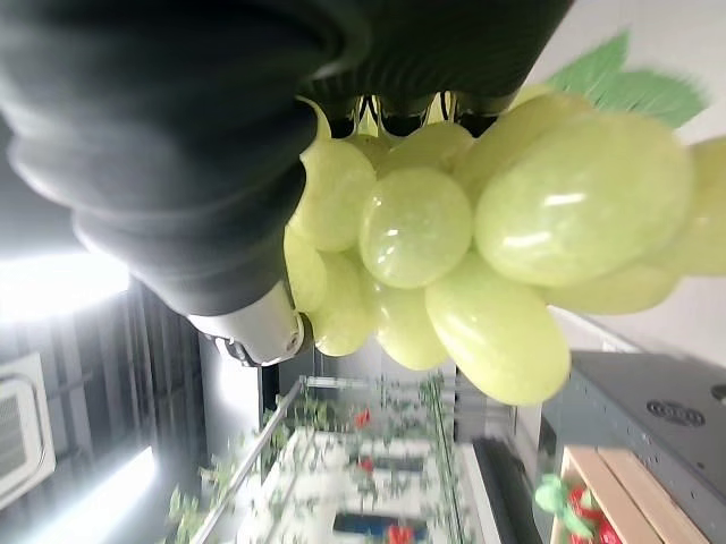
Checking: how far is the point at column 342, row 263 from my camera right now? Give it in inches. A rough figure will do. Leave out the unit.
4
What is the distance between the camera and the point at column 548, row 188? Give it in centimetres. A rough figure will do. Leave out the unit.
6
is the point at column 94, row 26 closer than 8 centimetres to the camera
yes
